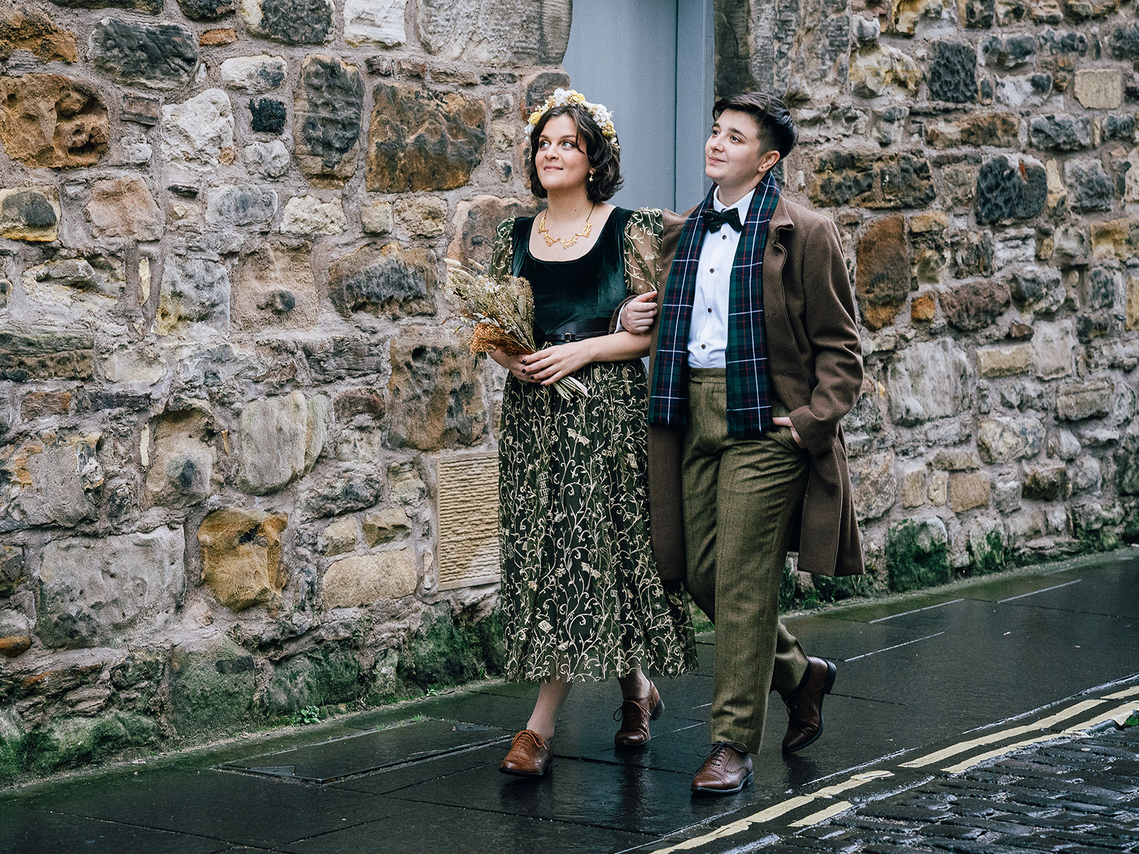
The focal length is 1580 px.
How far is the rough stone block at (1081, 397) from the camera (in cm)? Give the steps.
Edges: (1056, 405), (1111, 396)
True span ≈ 29.2 cm
Span in the image = √((1111 - 1056)² + (405 - 396)²) = 56 px
Distance = focal length · true span / span in the image = 1580 · 29.2 / 56 = 823.9 cm
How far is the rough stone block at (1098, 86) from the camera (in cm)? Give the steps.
Edges: (1073, 88), (1122, 88)
True span ≈ 25.6 cm
Span in the image = 1122 - 1073 = 49 px
Distance = focal length · true span / span in the image = 1580 · 25.6 / 49 = 825.5 cm
